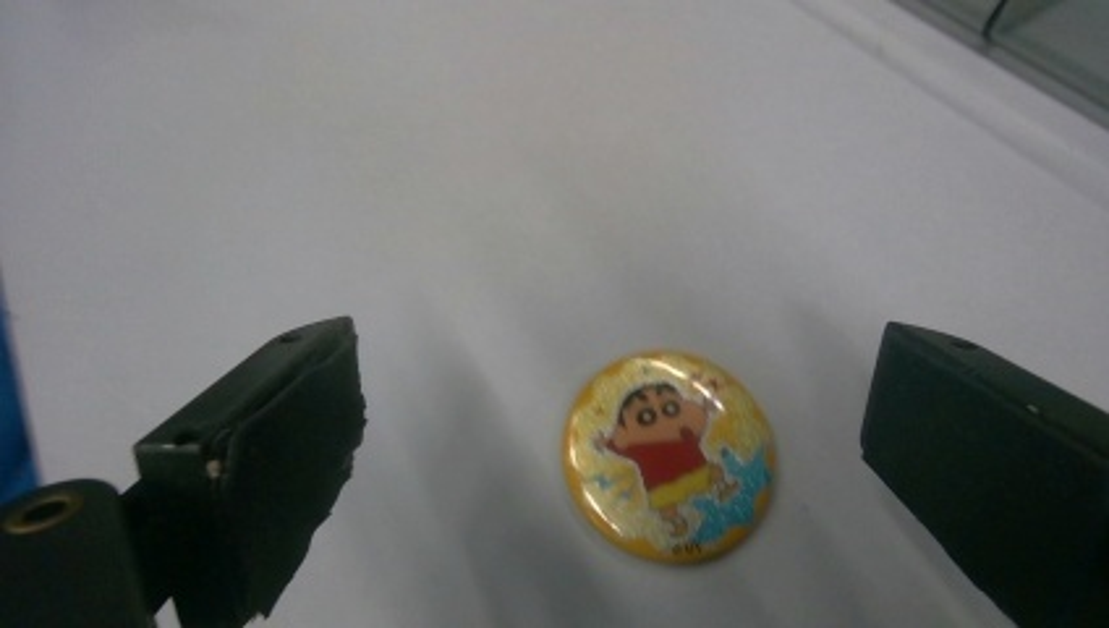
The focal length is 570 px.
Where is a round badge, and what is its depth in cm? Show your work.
Location: (668, 446)
Opposite edges: (566, 446), (772, 467)
Span in pixels = √((772 - 566)² + (467 - 446)²) = 207 px
Real span ≈ 4.3 cm
Depth = focal length · real span / span in pixels = 570 · 4.3 / 207 = 11.8 cm
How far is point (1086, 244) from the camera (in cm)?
13.9
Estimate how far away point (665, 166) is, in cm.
16.0
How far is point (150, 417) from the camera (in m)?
0.138
